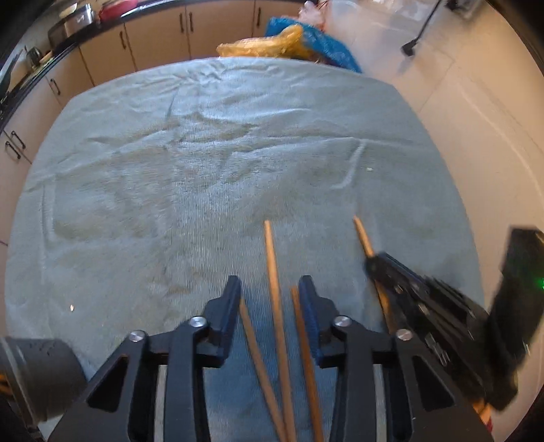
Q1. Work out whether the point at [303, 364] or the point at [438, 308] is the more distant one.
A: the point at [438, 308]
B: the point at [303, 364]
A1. B: the point at [303, 364]

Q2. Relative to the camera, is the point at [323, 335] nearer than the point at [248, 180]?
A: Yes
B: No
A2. A: Yes

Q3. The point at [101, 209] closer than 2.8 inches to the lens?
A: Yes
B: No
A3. B: No

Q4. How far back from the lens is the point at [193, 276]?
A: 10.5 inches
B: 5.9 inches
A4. B: 5.9 inches

